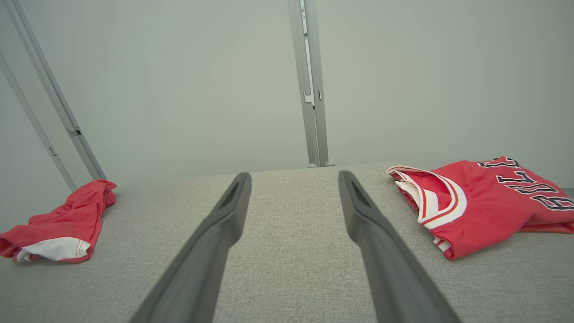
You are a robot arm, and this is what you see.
Input: What's the extra depth of the surface at (88, 45) beyond the surface at (114, 265)? In centimetres, please.
Output: About 45.3 centimetres further away.
Input: How far off is the surface at (81, 287) from whoever took this picture? In centimetres, please.
Output: About 28.5 centimetres from the camera.
Input: Depth estimate for the surface at (255, 276), please. In centimetres, please.
Output: About 25.9 centimetres.
Input: The surface at (167, 198) is how far from the camera? In centimetres, please.
Output: It's about 46.8 centimetres away.
Input: Estimate how far from the lens the surface at (210, 23) is. In centimetres, please.
Output: It's roughly 68.0 centimetres from the lens.
